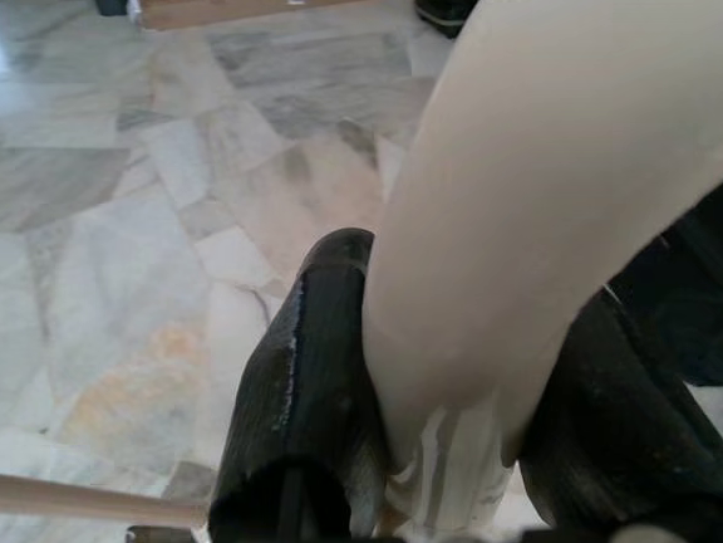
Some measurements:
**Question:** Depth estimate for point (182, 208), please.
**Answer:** roughly 1121mm

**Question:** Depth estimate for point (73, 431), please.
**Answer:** roughly 822mm

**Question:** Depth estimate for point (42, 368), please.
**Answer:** roughly 892mm

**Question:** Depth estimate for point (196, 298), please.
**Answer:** roughly 966mm

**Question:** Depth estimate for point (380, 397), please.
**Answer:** roughly 65mm

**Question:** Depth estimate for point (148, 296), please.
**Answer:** roughly 973mm

